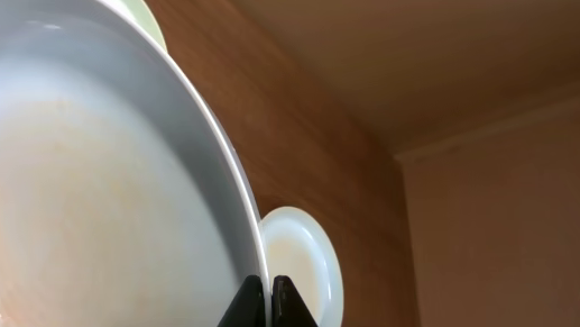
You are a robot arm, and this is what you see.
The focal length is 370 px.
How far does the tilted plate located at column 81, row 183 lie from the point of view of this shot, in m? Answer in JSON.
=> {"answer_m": 0.124}
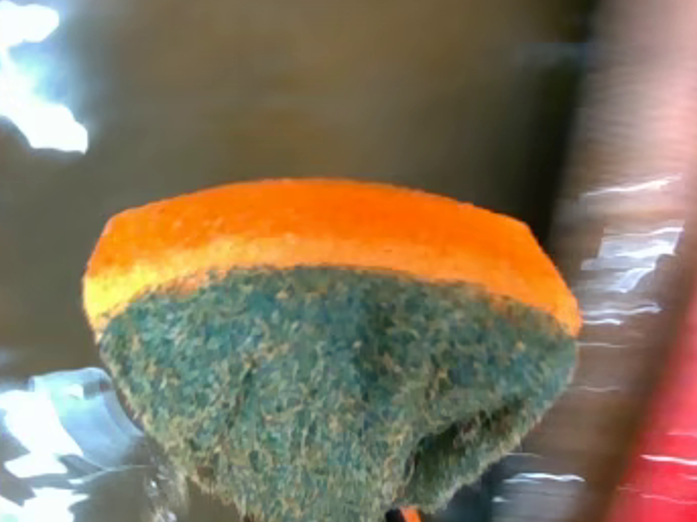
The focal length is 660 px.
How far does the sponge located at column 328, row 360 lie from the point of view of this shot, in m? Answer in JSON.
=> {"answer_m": 0.068}
